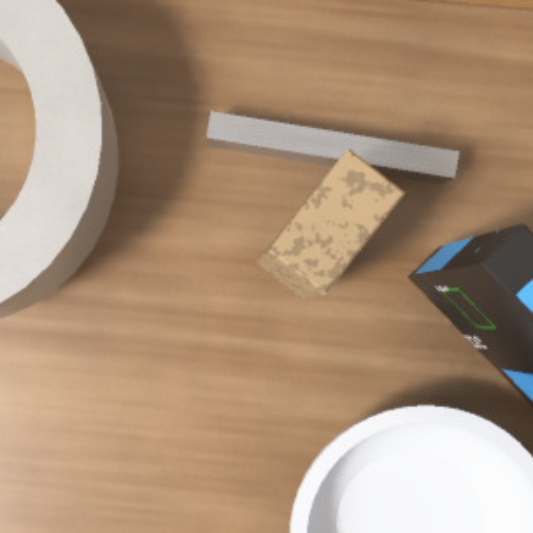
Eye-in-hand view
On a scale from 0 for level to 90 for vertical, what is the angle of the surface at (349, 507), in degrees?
1
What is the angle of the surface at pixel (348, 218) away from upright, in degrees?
90
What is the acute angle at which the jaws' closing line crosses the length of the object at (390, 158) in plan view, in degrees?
9
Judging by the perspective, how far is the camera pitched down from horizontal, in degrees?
85
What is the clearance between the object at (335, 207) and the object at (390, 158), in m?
0.005
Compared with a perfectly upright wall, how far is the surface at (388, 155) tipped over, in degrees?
90
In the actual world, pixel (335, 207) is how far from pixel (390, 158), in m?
0.052
